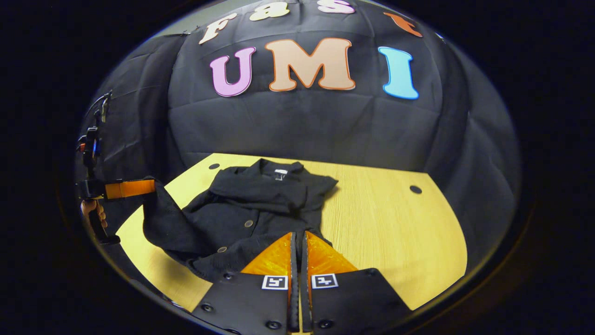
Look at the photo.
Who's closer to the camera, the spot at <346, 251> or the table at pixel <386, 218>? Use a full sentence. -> For the spot at <346, 251> versus the table at pixel <386, 218>, closer to the camera is the spot at <346, 251>.
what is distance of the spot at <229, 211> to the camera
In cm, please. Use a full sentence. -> Looking through the camera, the spot at <229, 211> is about 35.3 centimeters away.
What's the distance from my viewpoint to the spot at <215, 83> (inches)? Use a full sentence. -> The spot at <215, 83> appears at a camera distance of 22.0 inches.
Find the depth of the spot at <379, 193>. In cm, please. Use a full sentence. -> The estimated depth of the spot at <379, 193> from the camera is 44.3 centimeters.
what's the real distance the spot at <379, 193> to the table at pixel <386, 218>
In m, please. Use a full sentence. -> The spot at <379, 193> and the table at pixel <386, 218> are 0.127 meters apart.
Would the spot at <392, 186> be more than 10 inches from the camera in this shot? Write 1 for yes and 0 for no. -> 1
